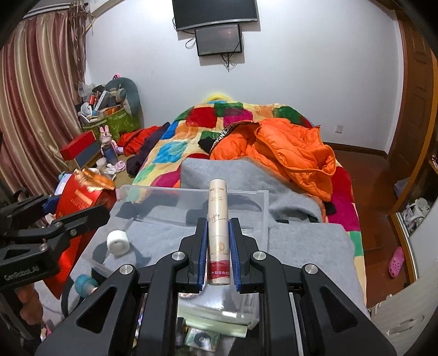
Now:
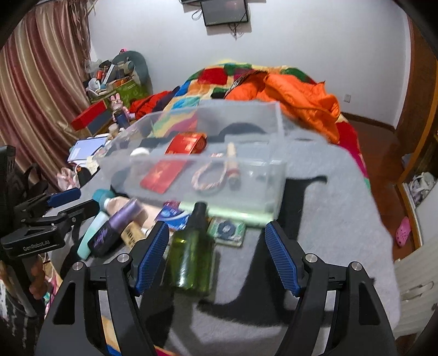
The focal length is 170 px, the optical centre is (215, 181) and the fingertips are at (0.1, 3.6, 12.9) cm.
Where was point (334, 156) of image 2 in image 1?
[324, 239]
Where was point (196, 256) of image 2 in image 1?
out of view
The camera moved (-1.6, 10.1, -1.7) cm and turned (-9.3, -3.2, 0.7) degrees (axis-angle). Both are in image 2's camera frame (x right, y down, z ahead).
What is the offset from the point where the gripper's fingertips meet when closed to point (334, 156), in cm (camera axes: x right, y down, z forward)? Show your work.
Match in image 1: (324, 239)
Lens distortion: too large to triangulate
Estimated depth ≈ 23.6 cm
Right of the camera ≈ 20.4 cm
Down from the camera ≈ -4.4 cm
Offset = (right, down, depth) - fingertips = (20.4, -4.4, 23.6) - (0.1, 3.6, 12.9) = (20.3, -8.0, 10.7) cm
Would closing now pinch that exact spot? no
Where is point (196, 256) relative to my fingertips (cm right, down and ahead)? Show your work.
Match in image 1: out of view, so can't triangulate
Estimated depth ≈ 12.3 cm
Right of the camera ≈ -1.5 cm
Down from the camera ≈ 5.9 cm
Offset = (right, down, depth) - fingertips = (-1.5, 5.9, 12.3) - (0.1, 3.6, 12.9) = (-1.6, 2.3, -0.6) cm
Would closing now pinch that exact spot? no
